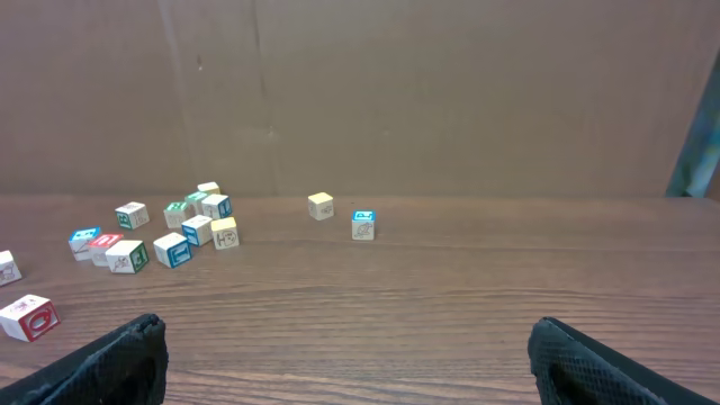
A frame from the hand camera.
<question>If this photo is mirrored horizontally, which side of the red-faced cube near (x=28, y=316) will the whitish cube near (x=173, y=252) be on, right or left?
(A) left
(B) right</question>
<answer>A</answer>
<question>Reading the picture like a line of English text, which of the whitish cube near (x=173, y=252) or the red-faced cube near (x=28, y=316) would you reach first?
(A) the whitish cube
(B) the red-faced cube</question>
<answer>B</answer>
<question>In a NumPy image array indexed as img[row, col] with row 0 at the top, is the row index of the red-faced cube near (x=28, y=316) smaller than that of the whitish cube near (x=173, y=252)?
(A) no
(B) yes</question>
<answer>A</answer>
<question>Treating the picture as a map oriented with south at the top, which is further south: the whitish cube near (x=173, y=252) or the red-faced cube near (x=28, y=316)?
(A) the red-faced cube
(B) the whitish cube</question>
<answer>B</answer>
